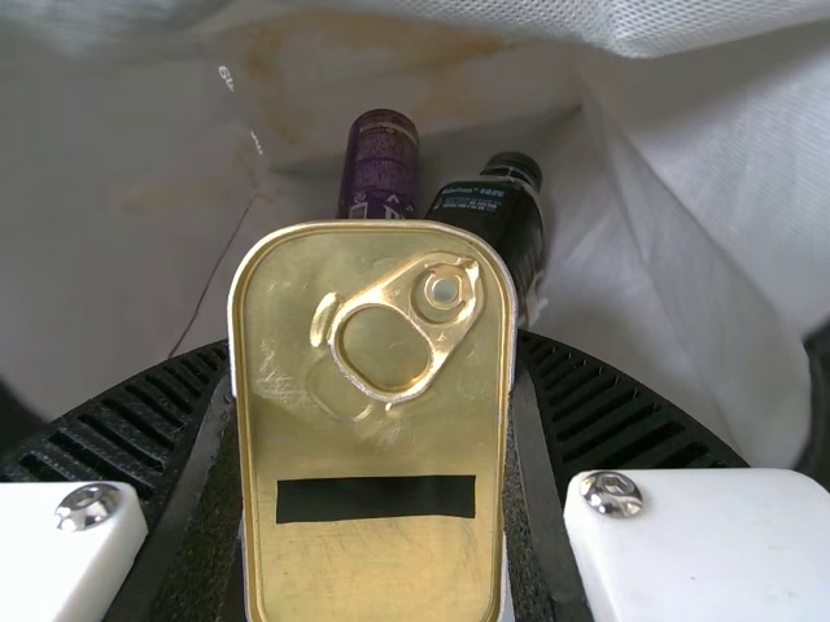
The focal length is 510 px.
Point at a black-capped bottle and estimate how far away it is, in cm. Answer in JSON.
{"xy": [494, 204], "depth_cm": 28.5}
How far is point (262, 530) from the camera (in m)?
0.098
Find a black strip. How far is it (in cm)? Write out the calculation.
Position in the image: (428, 495)
Endpoints: (277, 501), (474, 496)
Apparent size = √((474 - 277)² + (501 - 496)²) = 197 px
Actual size ≈ 3.9 cm
Depth = focal length · actual size / apparent size = 510 · 3.9 / 197 = 10.1 cm
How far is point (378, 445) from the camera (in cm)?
9.9
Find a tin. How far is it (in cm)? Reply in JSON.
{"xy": [372, 327], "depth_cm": 9.6}
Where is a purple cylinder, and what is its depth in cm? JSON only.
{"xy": [379, 187], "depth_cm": 33.5}
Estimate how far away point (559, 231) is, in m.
0.352
